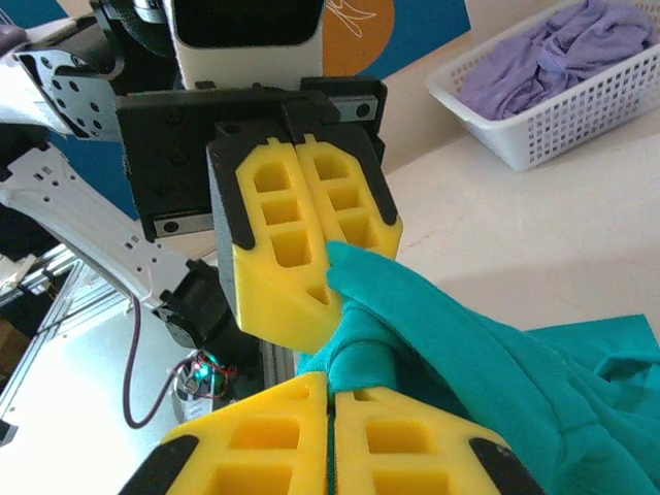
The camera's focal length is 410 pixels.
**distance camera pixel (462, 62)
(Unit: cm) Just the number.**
65.3

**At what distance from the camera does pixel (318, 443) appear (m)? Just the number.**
0.062

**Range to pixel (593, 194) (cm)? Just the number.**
47.0

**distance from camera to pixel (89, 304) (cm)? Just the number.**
89.4

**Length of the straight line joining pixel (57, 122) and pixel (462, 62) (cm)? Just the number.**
59.9

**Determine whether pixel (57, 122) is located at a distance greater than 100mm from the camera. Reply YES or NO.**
YES

